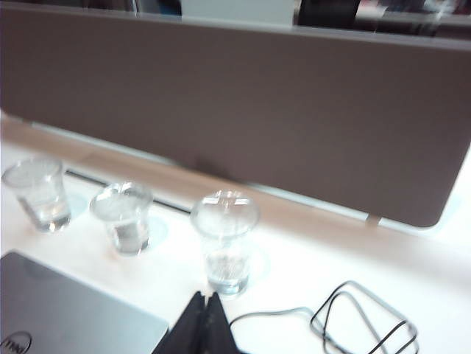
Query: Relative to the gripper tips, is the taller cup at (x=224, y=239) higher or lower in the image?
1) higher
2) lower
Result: 1
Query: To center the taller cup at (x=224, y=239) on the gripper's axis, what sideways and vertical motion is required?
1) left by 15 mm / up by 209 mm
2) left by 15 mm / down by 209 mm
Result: 2
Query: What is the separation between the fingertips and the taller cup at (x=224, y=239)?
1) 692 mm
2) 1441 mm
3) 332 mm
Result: 3
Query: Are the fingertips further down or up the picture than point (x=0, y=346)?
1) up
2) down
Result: 1
